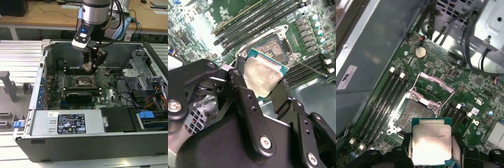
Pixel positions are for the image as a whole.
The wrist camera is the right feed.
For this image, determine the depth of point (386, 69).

Approximately 26.4 cm

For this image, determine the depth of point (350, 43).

Approximately 11.6 cm

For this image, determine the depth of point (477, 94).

Approximately 26.1 cm

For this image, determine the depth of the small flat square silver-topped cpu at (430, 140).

Approximately 15.0 cm

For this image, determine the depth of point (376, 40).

Approximately 17.0 cm

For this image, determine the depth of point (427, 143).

Approximately 15.0 cm

